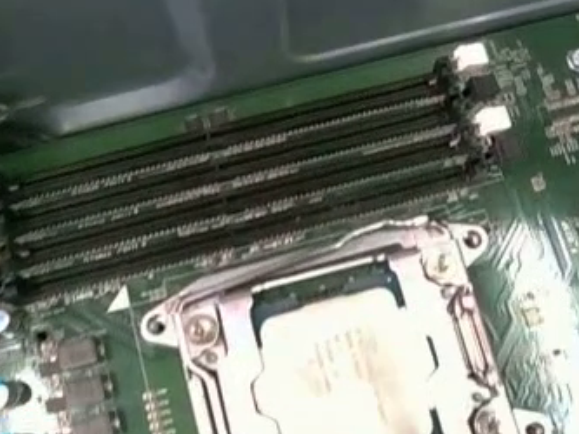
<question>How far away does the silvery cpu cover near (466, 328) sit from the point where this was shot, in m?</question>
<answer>~0.190 m</answer>
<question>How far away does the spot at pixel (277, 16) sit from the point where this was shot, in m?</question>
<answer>~0.180 m</answer>
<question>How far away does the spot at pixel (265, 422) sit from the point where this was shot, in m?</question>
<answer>~0.184 m</answer>
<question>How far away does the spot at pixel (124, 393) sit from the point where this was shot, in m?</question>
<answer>~0.193 m</answer>
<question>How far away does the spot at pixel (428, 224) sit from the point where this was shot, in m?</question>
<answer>~0.198 m</answer>
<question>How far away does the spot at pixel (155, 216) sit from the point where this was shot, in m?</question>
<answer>~0.201 m</answer>
